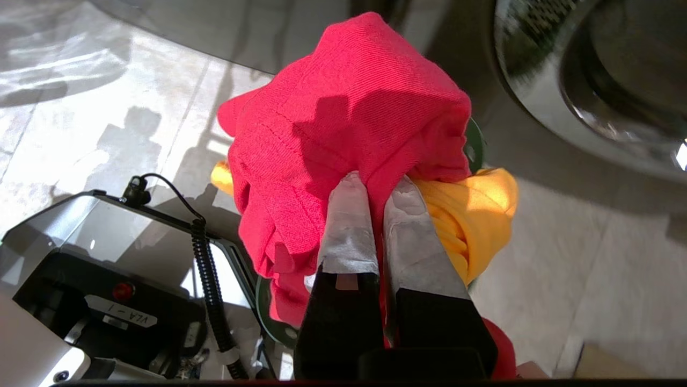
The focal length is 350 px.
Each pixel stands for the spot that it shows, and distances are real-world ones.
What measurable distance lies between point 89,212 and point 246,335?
323mm

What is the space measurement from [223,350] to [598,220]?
0.831 metres

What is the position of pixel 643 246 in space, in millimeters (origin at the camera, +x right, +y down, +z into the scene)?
(693, 125, 783)

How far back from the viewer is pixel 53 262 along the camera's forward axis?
0.542m

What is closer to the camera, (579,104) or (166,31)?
(579,104)

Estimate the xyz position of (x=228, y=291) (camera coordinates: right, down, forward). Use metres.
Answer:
(-0.183, 0.158, 0.553)

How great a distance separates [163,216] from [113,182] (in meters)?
0.354

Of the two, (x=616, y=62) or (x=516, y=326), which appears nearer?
(x=616, y=62)

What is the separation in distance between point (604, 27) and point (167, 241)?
613 mm

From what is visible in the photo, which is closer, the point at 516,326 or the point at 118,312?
the point at 118,312

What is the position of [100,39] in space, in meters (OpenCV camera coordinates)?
(-0.596, -0.375, 0.846)

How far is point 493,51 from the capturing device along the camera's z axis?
388mm

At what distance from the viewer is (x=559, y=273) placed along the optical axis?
0.784 m

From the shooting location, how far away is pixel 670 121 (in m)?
0.399

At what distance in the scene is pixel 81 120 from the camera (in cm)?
82.9

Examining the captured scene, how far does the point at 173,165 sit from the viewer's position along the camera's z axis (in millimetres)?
816

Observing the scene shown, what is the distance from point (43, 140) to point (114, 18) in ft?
1.116

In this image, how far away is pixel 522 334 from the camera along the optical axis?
0.776m

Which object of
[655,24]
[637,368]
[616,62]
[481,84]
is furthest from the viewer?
[637,368]

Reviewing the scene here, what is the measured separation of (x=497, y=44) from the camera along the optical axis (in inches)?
14.75

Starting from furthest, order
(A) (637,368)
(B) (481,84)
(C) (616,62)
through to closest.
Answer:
(A) (637,368)
(B) (481,84)
(C) (616,62)

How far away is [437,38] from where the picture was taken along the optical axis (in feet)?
1.443

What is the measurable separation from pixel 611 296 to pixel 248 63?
3.249ft
